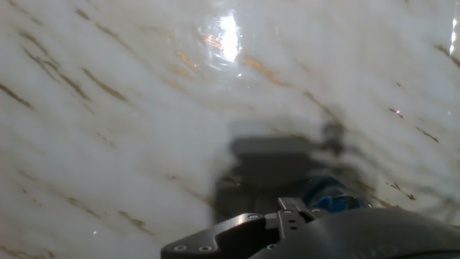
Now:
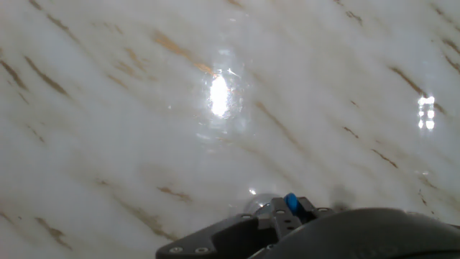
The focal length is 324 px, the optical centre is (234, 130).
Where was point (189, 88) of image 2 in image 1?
[241, 84]
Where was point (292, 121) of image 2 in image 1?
[341, 108]
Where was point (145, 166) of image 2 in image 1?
[208, 160]
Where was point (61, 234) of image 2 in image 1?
[143, 224]
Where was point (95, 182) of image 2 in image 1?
[165, 177]
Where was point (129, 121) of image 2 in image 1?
[188, 121]
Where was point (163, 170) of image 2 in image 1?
[224, 162]
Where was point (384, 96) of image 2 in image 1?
[428, 76]
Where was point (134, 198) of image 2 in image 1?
[202, 188]
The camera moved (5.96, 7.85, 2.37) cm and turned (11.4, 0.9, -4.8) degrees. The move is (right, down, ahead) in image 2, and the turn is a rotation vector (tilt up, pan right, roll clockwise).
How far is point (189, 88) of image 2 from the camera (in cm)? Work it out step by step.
Match in image 1: (241, 84)
Lens distortion: small
Without the rotation = (241, 84) rotated by (-11.4, -0.9, 4.8) degrees = (237, 149)
Parallax in y = 149 - 88 = 61 px
Pixels from centre = 149 - 130 = 19 px
Depth = (focal length * move down - pixels from centre * move ahead) / parallax = (324 * 7.85 - 19 * 2.37) / 61 = (2543.4 - 45.03) / 61 = 2498.37 / 61 = 41.0 cm
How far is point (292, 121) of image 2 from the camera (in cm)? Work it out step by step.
Match in image 1: (341, 108)
Lens distortion: small
Without the rotation = (341, 108) rotated by (-11.4, -0.9, 4.8) degrees = (335, 182)
Parallax in y = 182 - 121 = 61 px
Pixels from centre = 182 - 130 = 52 px
Depth = (focal length * move down - pixels from centre * move ahead) / parallax = (324 * 7.85 - 52 * 2.37) / 61 = (2543.4 - 123.24) / 61 = 2420.16 / 61 = 39.7 cm
